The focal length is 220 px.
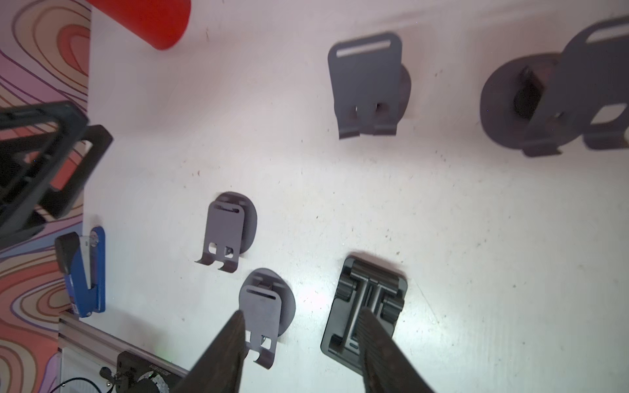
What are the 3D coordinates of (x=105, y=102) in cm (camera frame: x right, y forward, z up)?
(-39.9, 44.2, 17.5)

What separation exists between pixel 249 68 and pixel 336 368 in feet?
1.293

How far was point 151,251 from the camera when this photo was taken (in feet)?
1.277

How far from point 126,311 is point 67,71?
48.7cm

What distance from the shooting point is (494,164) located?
219 millimetres

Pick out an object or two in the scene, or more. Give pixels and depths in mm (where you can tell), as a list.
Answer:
- black stand (367, 307)
- blue stapler (85, 272): 409 mm
- folded grey stand (266, 307): 282 mm

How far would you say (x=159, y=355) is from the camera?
378mm

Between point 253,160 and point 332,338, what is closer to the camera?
point 332,338

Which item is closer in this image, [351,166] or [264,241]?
[351,166]

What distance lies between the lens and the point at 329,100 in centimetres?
28.0

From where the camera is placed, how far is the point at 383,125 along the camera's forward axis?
0.225m

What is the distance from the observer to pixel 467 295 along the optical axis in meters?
0.225

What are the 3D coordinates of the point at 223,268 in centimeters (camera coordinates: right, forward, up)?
(-11.0, 30.1, -9.2)

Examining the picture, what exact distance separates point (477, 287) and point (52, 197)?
0.405 metres

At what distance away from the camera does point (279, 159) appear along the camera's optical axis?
30.2cm

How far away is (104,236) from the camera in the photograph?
43.6 cm

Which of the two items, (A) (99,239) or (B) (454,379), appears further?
(A) (99,239)

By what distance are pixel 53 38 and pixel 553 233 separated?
2.784ft
